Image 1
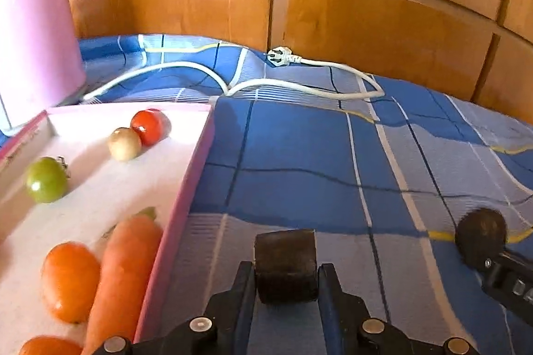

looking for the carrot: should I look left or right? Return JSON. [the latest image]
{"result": "left"}
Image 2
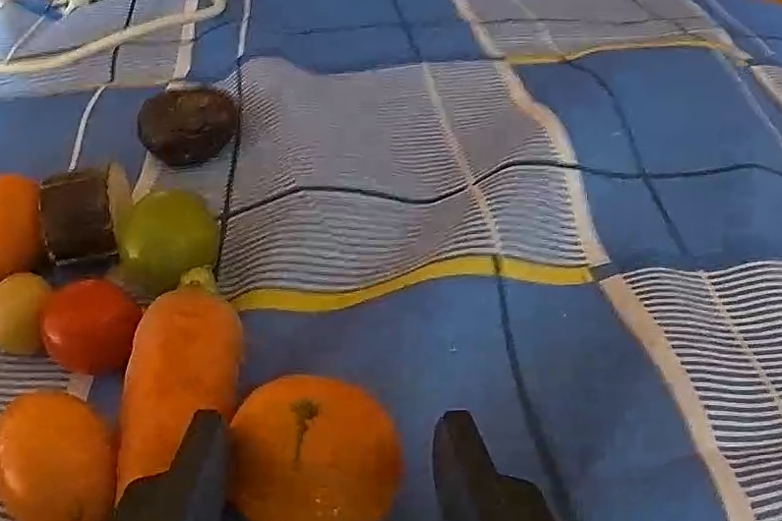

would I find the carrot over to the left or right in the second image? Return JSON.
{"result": "left"}
